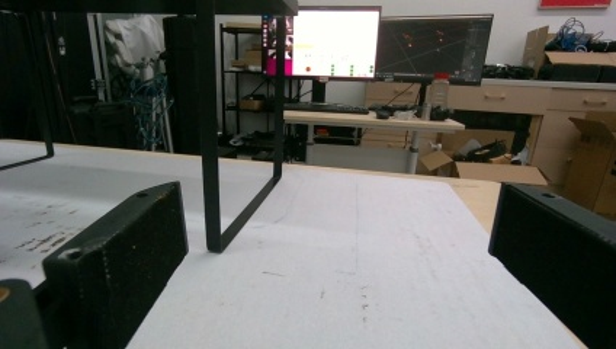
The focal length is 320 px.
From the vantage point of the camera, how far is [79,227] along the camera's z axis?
10.76 inches

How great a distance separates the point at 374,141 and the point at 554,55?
1.326 m

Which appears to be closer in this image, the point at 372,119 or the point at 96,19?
the point at 372,119

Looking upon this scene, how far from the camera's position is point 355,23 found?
1556 mm

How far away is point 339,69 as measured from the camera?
162.7 centimetres

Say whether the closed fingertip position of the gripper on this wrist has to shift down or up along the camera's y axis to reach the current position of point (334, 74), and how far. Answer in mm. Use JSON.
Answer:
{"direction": "up", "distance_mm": 518}

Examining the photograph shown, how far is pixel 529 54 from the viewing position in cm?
245.5

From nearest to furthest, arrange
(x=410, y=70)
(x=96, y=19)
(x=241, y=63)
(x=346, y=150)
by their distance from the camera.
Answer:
(x=410, y=70) → (x=346, y=150) → (x=96, y=19) → (x=241, y=63)

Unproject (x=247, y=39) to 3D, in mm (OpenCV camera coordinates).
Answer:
(-615, -1369, 3230)

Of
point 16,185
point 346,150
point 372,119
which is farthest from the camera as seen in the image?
point 346,150

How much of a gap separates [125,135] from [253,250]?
2089 millimetres

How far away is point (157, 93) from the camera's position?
7.454 ft

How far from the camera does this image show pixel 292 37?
1.626m

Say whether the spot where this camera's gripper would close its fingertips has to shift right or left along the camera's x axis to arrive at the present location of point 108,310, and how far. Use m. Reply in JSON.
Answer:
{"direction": "left", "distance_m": 0.046}

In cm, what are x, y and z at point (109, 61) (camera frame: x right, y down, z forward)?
(-151.1, -85.2, 239.0)

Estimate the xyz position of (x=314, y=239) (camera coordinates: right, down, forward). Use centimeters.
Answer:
(0.6, 5.7, 27.5)

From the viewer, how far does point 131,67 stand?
2.427 m

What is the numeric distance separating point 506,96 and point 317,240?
247.3 centimetres

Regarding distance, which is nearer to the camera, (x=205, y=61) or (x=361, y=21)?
(x=205, y=61)

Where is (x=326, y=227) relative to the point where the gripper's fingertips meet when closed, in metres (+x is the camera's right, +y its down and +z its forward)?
(0.009, 0.044, 0.186)

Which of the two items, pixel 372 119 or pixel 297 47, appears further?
pixel 297 47

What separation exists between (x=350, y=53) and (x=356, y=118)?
0.455m

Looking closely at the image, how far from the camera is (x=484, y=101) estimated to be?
7.459 ft

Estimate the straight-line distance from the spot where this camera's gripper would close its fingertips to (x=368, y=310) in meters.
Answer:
0.116

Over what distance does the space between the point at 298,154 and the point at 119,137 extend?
1490 mm

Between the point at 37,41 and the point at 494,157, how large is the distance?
2.375 meters

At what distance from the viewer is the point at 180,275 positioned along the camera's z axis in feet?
0.715
